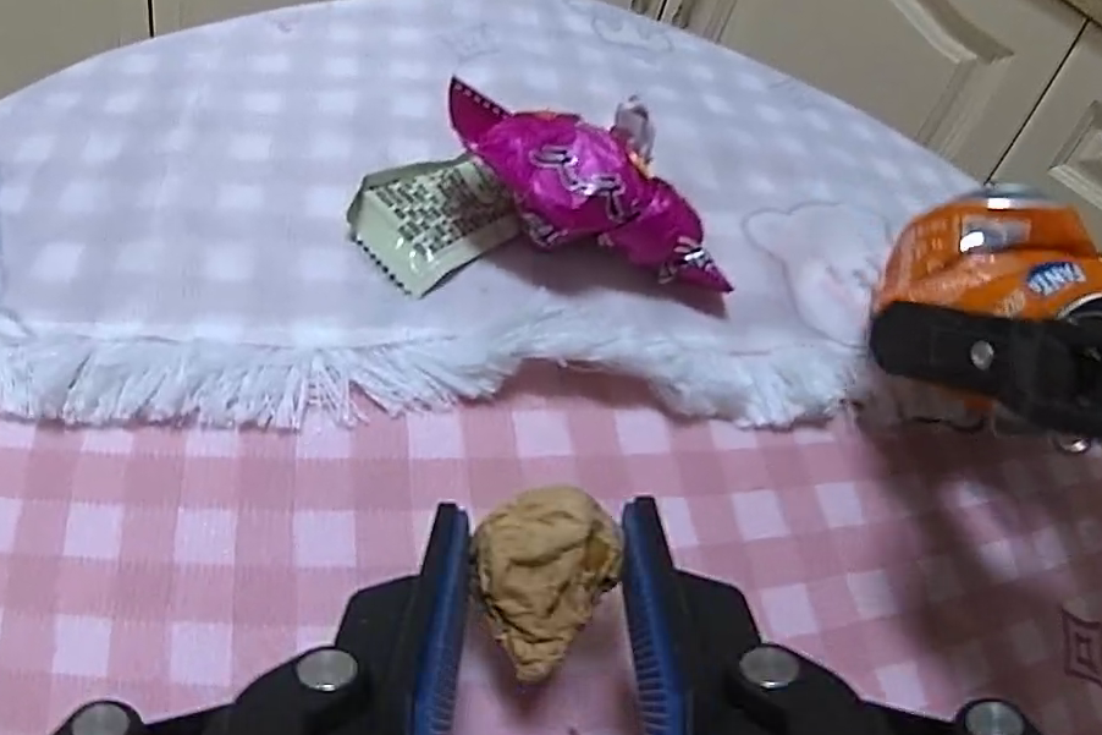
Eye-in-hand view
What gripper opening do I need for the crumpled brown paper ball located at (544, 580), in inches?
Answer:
0.9 inches
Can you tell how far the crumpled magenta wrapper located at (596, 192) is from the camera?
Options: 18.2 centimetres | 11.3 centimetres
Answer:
18.2 centimetres
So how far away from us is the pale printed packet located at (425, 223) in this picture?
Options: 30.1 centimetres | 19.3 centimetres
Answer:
19.3 centimetres
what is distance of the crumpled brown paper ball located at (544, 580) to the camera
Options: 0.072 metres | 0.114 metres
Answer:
0.114 metres
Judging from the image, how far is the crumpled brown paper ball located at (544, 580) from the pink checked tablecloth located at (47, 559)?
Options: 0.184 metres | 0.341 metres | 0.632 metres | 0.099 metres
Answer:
0.099 metres
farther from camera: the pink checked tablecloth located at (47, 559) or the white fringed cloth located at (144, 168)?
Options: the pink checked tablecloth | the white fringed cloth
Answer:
the white fringed cloth
